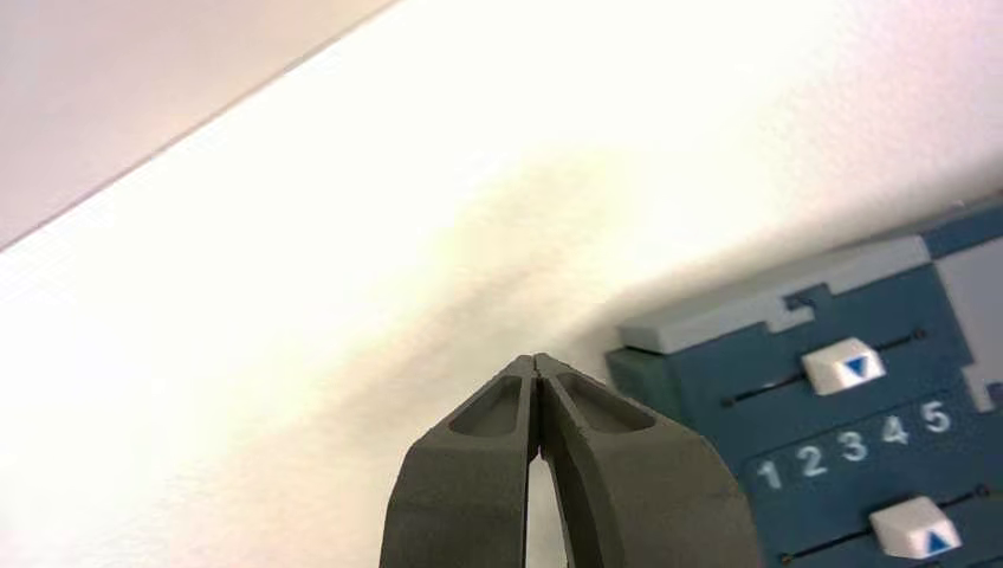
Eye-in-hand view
For a two-finger grasp, how wide is the white sliders located at (x=848, y=366)? Tell me briefly.
Roughly 0.015 m.

Distance of the white sliders located at (x=848, y=366) from the lens? Answer in a sentence.
I'd estimate 0.167 m.

